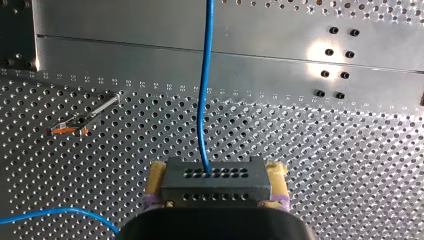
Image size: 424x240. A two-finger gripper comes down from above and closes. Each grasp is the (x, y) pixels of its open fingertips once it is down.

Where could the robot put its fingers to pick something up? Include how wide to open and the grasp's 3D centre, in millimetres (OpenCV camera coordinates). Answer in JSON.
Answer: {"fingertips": [[40, 109], [115, 135]], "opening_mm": 83, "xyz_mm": [-146, -6, 328]}

